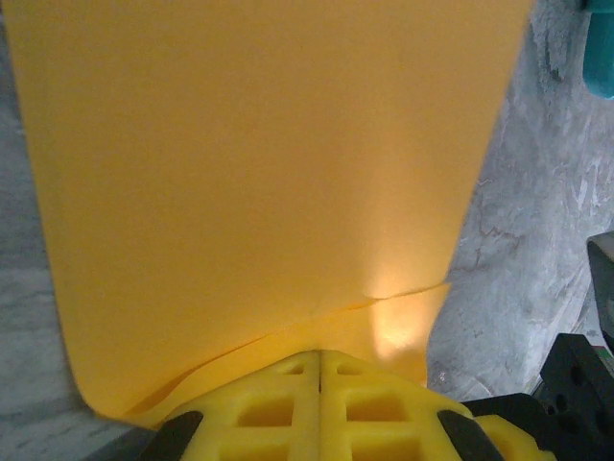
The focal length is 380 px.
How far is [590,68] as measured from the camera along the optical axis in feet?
0.557

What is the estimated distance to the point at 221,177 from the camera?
6.1 cm

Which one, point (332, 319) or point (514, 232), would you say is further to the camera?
point (514, 232)

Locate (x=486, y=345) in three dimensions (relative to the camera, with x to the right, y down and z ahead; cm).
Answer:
(9.7, 6.3, 20.6)

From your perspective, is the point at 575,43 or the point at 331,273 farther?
the point at 575,43

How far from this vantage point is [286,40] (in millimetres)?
63

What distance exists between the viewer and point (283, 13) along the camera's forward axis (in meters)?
0.061

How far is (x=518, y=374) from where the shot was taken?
0.299 metres

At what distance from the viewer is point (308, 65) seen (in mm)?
68

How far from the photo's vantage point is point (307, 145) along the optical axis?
0.073 meters

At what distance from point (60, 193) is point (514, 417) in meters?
0.134

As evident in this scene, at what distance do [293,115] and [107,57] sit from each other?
0.031m

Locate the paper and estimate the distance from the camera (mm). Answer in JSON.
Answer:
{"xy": [260, 144], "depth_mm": 65}

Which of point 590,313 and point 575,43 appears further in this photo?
point 590,313

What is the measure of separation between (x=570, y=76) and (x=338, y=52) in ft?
0.536

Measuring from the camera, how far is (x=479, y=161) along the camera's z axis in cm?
13.1

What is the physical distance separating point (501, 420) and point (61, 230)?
0.424 feet

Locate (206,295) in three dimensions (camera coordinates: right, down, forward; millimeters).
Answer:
(-18, 11, 65)
